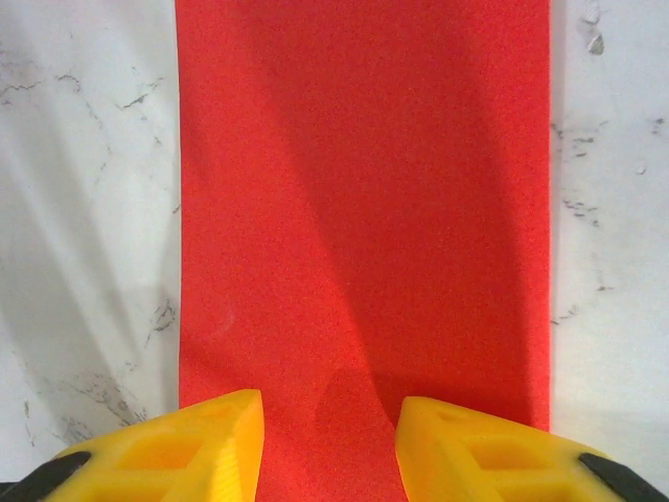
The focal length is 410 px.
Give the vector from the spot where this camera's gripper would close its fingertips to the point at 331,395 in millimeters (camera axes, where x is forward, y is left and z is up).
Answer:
(8, 1, 1)

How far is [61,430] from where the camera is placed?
0.575 ft

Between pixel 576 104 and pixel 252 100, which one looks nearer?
pixel 576 104

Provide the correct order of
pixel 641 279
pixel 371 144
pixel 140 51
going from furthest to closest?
pixel 140 51
pixel 371 144
pixel 641 279

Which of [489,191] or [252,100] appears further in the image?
[252,100]

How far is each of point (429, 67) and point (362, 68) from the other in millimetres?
16

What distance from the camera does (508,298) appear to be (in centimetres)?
7.8

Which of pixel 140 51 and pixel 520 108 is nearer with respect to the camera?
pixel 520 108

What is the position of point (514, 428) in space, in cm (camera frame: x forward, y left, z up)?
(7.2, -3.2, -3.1)

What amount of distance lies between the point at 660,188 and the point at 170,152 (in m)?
0.121

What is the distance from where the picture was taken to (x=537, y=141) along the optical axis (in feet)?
0.245

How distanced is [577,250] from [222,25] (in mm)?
104

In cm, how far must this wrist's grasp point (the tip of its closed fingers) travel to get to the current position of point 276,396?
2.3

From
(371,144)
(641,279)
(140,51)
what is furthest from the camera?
(140,51)

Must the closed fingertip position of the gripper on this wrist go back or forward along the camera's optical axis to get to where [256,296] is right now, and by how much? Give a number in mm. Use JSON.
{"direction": "forward", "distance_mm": 18}

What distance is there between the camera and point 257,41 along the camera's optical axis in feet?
0.347

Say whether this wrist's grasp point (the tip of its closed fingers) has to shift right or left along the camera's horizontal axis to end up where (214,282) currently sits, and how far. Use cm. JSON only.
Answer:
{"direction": "left", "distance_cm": 3.5}

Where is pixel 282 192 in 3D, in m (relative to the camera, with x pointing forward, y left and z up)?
(0.105, 0.013, 0.016)

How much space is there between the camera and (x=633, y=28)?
2.63 inches

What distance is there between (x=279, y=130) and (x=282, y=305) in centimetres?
4.5

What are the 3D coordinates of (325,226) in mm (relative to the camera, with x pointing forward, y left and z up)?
(99, 2, 7)

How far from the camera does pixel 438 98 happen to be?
0.083 metres

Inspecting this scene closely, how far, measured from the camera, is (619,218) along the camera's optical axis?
7.0cm

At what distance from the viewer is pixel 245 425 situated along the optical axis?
78mm

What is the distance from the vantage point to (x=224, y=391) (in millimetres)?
121

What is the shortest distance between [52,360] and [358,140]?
0.166m

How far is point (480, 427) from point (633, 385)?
0.027 meters
